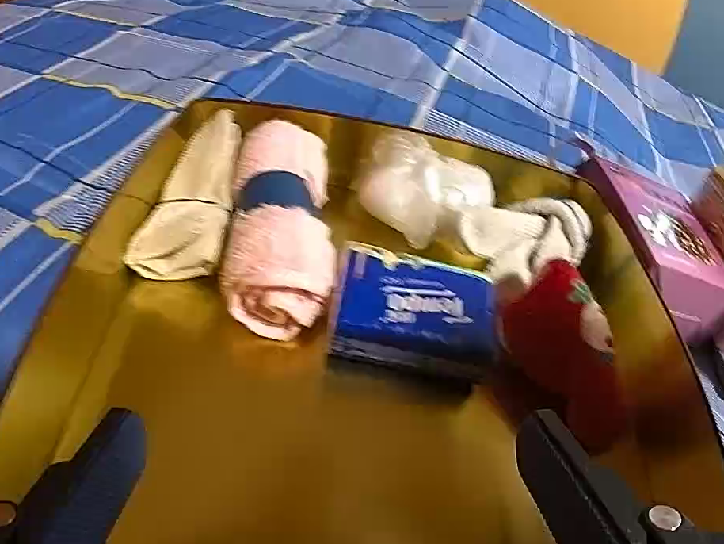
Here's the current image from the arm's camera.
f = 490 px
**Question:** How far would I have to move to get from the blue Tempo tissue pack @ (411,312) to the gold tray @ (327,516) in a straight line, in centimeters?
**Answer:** 9.3cm

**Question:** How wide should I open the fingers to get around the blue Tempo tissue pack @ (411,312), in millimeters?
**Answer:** 73mm

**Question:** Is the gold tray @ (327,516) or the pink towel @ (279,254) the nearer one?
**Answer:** the gold tray

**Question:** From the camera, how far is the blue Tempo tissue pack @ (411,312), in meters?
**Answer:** 0.209m

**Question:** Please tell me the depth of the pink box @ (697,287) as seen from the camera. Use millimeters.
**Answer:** 245mm

